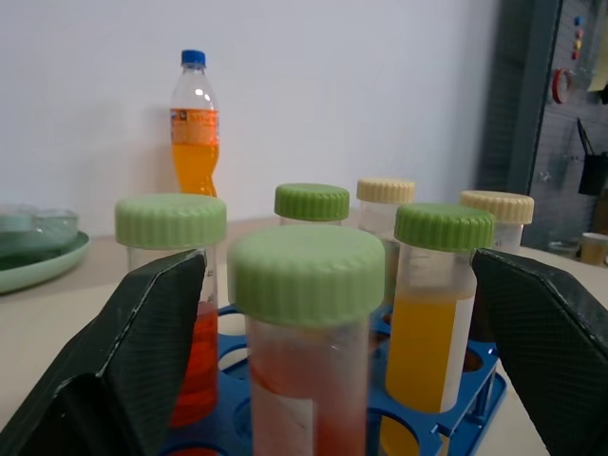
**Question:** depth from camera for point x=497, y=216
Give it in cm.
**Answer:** 17.5 cm

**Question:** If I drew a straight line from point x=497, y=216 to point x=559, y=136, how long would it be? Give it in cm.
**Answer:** 107.4 cm

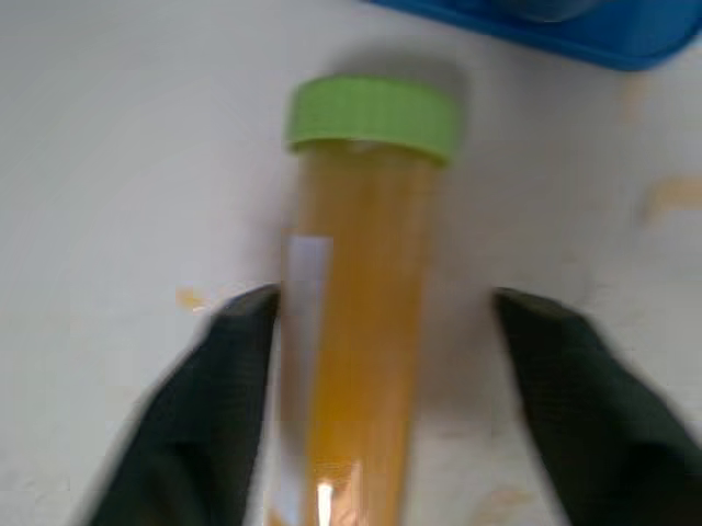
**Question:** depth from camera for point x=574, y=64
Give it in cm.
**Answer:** 10.2 cm

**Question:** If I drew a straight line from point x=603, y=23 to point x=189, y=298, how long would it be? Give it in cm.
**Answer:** 12.1 cm

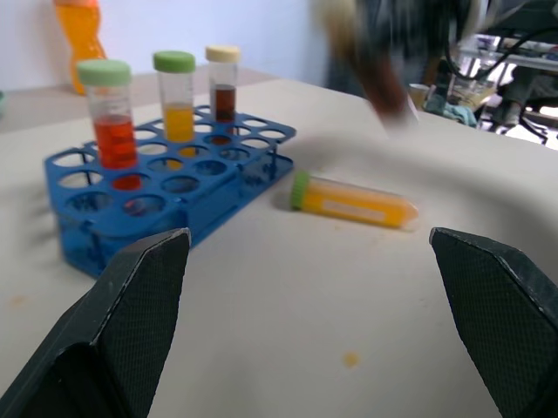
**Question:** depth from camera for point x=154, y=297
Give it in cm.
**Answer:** 7.6 cm

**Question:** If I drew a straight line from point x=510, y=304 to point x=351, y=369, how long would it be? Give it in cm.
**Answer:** 13.4 cm

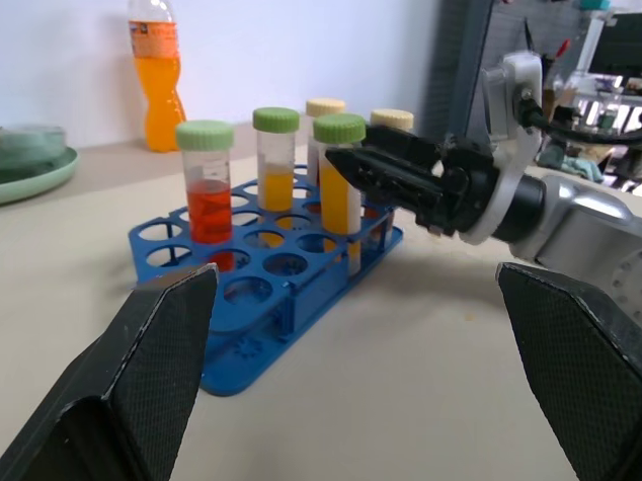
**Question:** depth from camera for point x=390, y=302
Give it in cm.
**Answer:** 29.2 cm

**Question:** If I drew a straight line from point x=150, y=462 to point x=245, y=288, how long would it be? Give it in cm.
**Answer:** 17.1 cm

